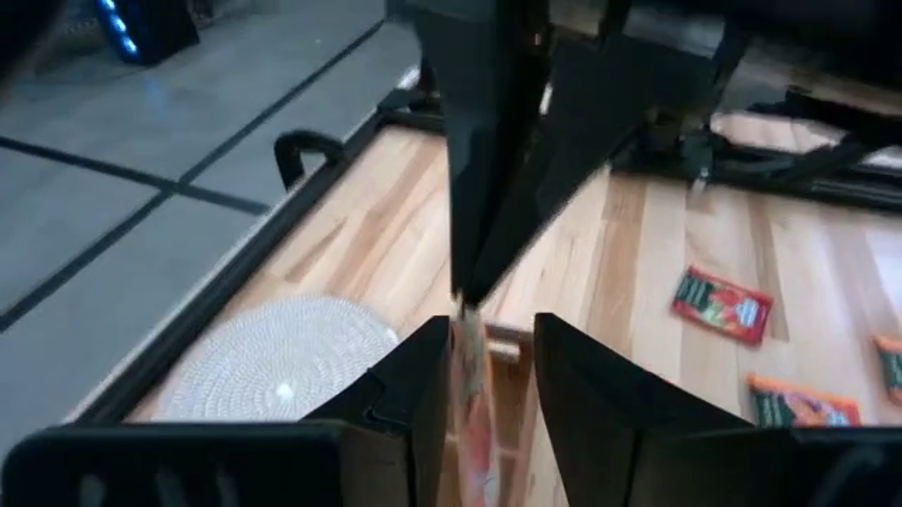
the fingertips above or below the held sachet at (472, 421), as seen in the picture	Above
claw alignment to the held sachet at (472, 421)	Left by 0.5 centimeters; down by 2.8 centimeters
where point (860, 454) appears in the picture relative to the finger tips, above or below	Below
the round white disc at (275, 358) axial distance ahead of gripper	23.1 centimeters
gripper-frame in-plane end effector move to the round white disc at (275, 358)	Left by 15.9 centimeters; down by 15.3 centimeters
